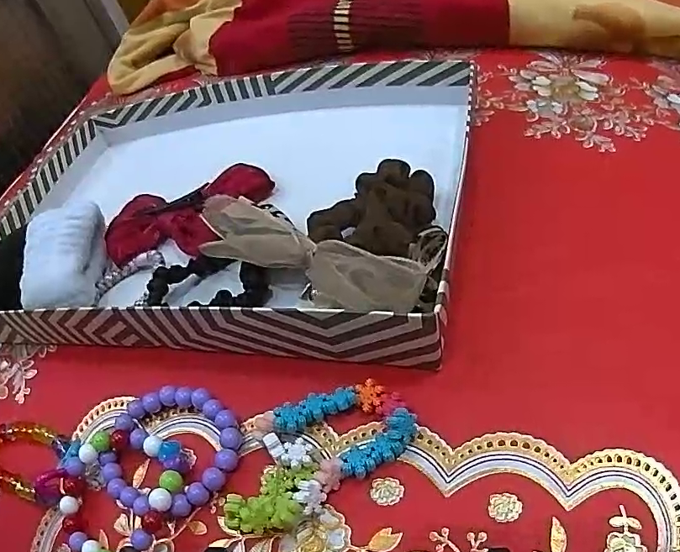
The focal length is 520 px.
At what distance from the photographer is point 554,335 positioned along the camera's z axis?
209 mm

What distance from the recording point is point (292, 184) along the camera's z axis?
31.9 cm

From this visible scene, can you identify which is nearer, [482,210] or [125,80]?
[482,210]

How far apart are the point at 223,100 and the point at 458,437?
322 mm

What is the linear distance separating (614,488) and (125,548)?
0.625 ft

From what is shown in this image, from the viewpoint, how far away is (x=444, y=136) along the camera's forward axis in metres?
0.323

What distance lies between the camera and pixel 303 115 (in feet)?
1.249

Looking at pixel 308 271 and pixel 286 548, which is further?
pixel 308 271

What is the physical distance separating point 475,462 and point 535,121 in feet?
0.802

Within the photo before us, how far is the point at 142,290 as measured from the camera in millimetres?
286

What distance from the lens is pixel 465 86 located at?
1.105 feet

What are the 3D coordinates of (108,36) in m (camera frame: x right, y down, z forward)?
(-0.378, -0.435, 0.757)

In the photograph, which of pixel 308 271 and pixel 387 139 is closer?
pixel 308 271

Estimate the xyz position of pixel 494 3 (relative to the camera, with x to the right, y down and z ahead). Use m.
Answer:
(0.124, -0.241, 0.386)

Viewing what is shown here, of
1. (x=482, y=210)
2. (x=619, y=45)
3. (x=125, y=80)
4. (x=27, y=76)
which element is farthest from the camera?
(x=27, y=76)

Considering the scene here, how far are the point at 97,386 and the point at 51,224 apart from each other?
11.3 centimetres

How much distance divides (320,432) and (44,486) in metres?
0.134

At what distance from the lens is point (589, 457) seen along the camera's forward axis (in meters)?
0.169

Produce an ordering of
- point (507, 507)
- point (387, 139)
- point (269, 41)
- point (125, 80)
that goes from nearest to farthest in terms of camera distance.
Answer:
point (507, 507) → point (387, 139) → point (269, 41) → point (125, 80)

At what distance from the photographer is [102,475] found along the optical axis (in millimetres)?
209

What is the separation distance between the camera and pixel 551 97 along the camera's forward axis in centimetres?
34.6

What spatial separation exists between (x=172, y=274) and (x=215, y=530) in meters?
0.136

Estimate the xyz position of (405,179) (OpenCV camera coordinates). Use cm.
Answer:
(3.3, -5.0, 26.2)
